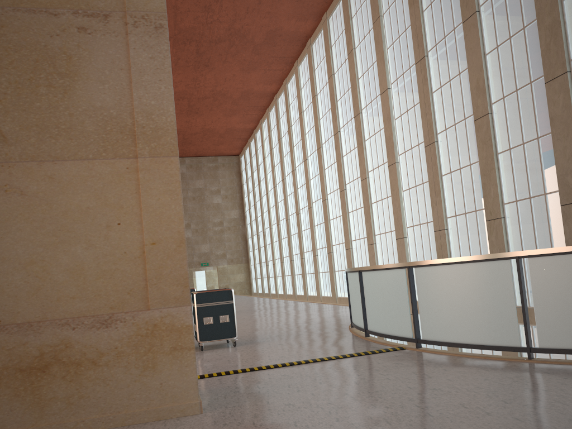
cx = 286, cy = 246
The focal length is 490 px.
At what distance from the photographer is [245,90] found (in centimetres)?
4112

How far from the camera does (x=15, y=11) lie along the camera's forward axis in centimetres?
651

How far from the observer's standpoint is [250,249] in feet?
199

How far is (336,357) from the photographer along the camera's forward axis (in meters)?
9.80

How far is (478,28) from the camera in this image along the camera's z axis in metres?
16.6

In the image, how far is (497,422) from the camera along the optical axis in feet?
16.9

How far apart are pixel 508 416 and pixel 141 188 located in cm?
526

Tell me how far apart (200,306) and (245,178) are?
1906 inches

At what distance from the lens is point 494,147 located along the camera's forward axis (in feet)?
53.6

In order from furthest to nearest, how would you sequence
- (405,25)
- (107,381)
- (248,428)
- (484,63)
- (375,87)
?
(375,87)
(405,25)
(484,63)
(107,381)
(248,428)

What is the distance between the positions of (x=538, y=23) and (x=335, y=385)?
1250cm

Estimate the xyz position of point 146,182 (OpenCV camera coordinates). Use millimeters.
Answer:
(-1904, -870, 6725)

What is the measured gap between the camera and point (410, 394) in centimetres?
659

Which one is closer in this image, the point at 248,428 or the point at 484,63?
the point at 248,428

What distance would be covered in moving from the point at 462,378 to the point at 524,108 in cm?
1101

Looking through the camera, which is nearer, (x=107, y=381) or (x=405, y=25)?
(x=107, y=381)

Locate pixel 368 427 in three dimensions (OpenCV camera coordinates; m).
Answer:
(0.90, 1.97, 5.40)

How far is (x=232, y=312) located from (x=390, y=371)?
5794 mm

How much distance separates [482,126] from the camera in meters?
16.7

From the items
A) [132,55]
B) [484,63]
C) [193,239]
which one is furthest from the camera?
[193,239]

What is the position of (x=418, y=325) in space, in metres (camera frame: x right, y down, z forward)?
(2.67, 1.60, 10.00)

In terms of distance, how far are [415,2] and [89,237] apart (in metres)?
18.6

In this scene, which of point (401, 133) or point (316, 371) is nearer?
point (316, 371)
